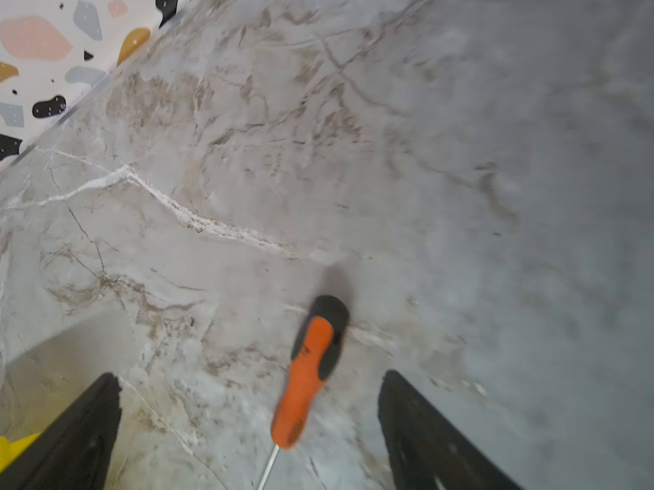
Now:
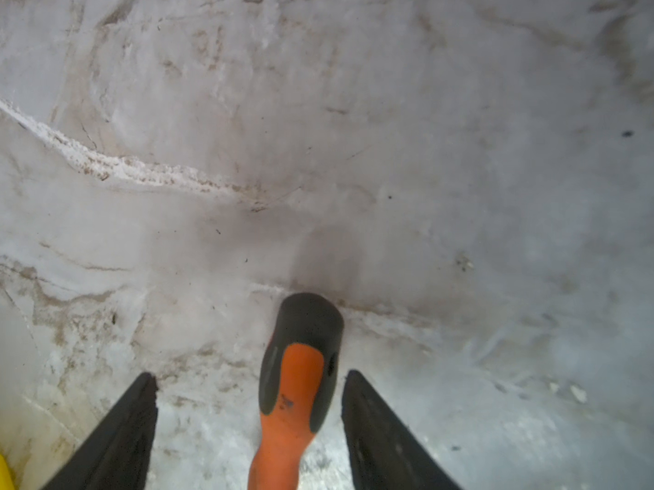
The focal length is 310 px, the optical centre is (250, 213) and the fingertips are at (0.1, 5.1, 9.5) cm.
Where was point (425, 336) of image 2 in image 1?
[389, 345]
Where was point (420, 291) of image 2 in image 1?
[386, 316]
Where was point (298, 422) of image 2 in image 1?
[312, 365]
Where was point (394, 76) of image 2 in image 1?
[374, 190]
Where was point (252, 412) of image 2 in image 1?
[277, 392]
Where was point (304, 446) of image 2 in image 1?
[314, 389]
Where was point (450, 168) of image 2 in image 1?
[403, 244]
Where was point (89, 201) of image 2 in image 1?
[187, 244]
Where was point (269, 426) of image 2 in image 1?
[294, 369]
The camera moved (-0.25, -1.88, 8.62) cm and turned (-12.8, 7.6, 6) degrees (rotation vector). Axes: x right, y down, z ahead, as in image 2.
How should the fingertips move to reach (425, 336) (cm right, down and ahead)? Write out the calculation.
Match in image 1: (389, 345)
Lens distortion: small
With the camera's turn undone = (389, 345) rotated by (12.8, -7.6, -6) degrees = (344, 254)
Shift in y = 254 − 336 = -82 px
Pixels from centre = 254 − 213 = 41 px
Depth = (focal length × move down − pixels from centre × move ahead) / shift = (310 × (-1.88) − 41 × 8.62) / (-82) = (-582.8 − 353.42) / (-82) = -936.22 / (-82) = 11.4 cm
Right of the camera ≈ 6.5 cm
Down from the camera ≈ 4.2 cm
From the fingertips = (right, down, depth) − fingertips = (6.5, 4.2, 11.4) − (0.1, 5.1, 9.5) = (6.4, -0.9, 1.9) cm
Would the fingertips close on that exact spot? no
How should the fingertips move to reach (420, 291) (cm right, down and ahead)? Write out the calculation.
Match in image 1: (386, 316)
Lens distortion: small
With the camera's turn undone = (386, 316) rotated by (12.8, -7.6, -6) degrees = (340, 229)
Shift in x = 340 − 420 = -80 px
Pixels from centre = 340 − 250 = 90 px
Depth = (focal length × move right − pixels from centre × move ahead) / shift = (310 × (-0.25) − 90 × 8.62) / (-80) = (-77.5 − 775.8) / (-80) = -853.3 / (-80) = 10.7 cm
Right of the camera ≈ 5.9 cm
Down from the camera ≈ 2.5 cm
From the fingertips = (right, down, depth) − fingertips = (5.9, 2.5, 10.7) − (0.1, 5.1, 9.5) = (5.8, -2.6, 1.2) cm
Would the fingertips close on that exact spot? no
